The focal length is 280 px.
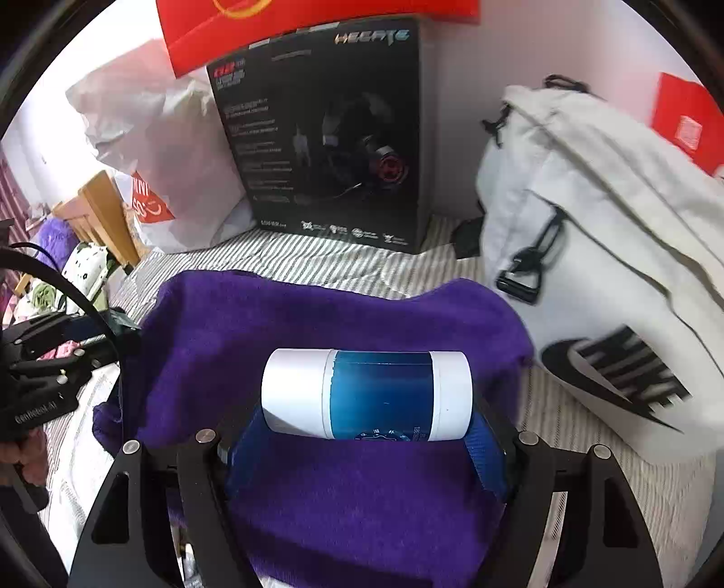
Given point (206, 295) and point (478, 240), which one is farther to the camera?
point (478, 240)

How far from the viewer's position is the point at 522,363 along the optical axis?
0.564 ft

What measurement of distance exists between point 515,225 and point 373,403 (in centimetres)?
14.5

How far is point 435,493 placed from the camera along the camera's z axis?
0.150 m

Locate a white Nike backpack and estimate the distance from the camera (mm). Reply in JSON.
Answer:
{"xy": [602, 253], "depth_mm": 118}

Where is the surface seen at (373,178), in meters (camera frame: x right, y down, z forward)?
(0.005, -0.117, 0.234)

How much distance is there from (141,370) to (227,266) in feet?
0.542

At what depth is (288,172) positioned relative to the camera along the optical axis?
0.256 metres

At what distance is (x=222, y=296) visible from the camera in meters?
0.247

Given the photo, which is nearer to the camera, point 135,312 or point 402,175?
point 402,175

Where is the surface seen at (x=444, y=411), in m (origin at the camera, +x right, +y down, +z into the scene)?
(0.025, 0.035, 0.086)

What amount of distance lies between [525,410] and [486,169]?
0.689 feet

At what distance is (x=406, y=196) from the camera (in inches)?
9.43

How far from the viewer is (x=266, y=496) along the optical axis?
0.507ft

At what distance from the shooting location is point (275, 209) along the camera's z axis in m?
0.307

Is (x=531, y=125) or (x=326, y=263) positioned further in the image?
(x=326, y=263)

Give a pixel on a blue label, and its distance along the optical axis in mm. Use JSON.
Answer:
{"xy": [369, 394], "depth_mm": 89}

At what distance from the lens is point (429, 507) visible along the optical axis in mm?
145

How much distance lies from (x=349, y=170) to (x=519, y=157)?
15.2cm
